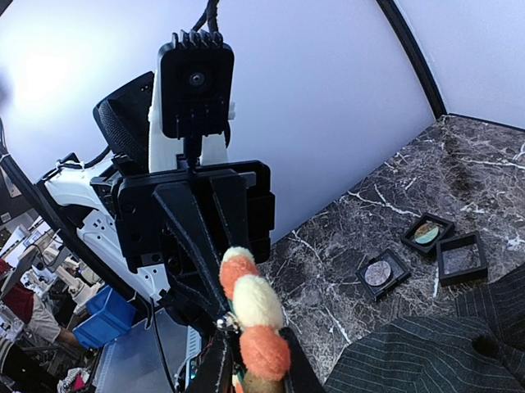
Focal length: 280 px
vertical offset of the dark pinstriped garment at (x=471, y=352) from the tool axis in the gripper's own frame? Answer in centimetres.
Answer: 9.7 down
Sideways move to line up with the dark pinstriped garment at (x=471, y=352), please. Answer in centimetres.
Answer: 17.8 to the right
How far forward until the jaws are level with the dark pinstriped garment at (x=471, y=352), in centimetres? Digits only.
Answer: 2.7
